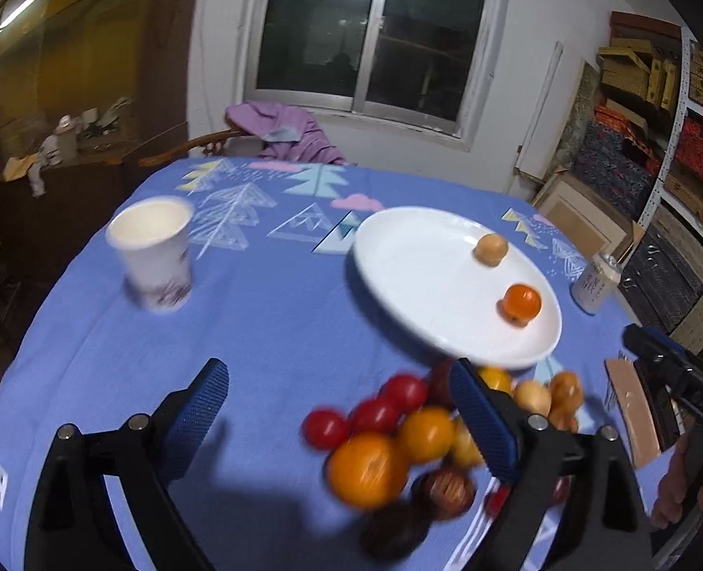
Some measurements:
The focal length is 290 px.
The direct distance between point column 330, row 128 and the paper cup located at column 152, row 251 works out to 1247 mm.
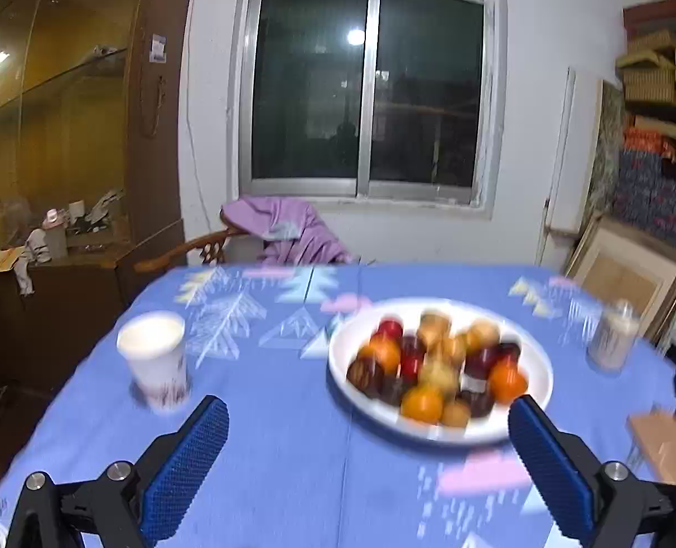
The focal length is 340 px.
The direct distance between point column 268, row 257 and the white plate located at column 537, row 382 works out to 1004 mm.
